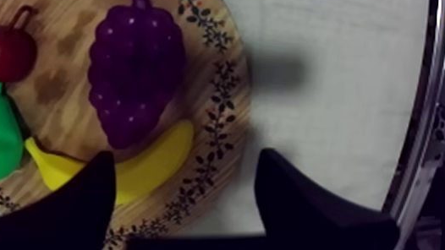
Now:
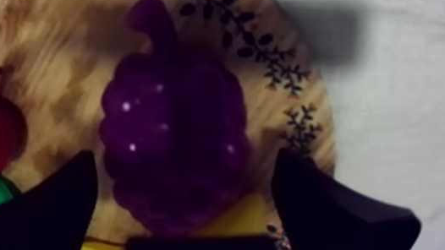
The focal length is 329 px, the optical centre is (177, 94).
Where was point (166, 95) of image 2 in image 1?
[134, 26]
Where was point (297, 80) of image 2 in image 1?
[224, 42]
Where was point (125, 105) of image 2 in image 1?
[109, 30]
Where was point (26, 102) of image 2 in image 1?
[41, 37]
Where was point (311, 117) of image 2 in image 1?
[233, 71]
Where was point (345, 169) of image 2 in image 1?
[262, 122]
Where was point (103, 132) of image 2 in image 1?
[93, 51]
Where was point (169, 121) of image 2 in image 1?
[133, 41]
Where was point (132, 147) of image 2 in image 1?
[109, 57]
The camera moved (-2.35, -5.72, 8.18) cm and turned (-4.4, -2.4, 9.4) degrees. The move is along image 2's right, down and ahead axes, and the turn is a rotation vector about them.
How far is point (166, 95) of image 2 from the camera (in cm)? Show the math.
In image 1: (134, 26)
Lens distortion: small
Without the rotation = (134, 26) rotated by (4.4, 2.4, -9.4) degrees = (135, 7)
Shift in y = 7 − 95 = -88 px
Pixels from centre = 7 − 94 = -87 px
Depth = (focal length × move down − pixels from centre × move ahead) / shift = (329 × (-5.72) − (-87) × 8.18) / (-88) = (-1881.88 − (-711.66)) / (-88) = -1170.22 / (-88) = 13.3 cm
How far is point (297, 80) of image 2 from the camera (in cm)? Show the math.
In image 1: (224, 42)
Lens distortion: too large to triangulate
Depth ≈ 16.0 cm
